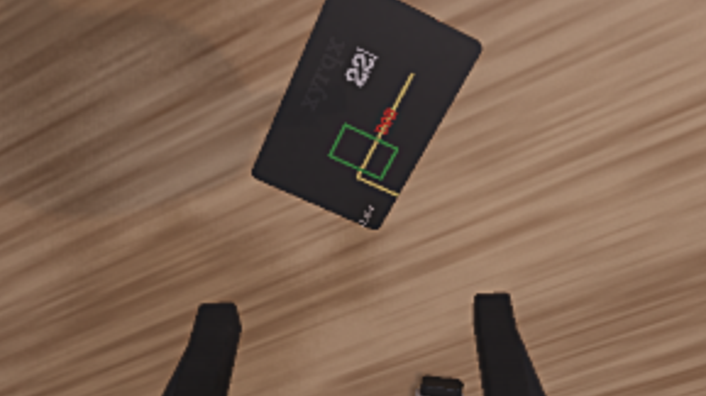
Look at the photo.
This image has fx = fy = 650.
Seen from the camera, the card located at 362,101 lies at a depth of 23.0 cm.
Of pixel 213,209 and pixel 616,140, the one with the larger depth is pixel 213,209.
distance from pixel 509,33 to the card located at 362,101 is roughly 5.6 cm
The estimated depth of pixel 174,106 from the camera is 24.2 cm.
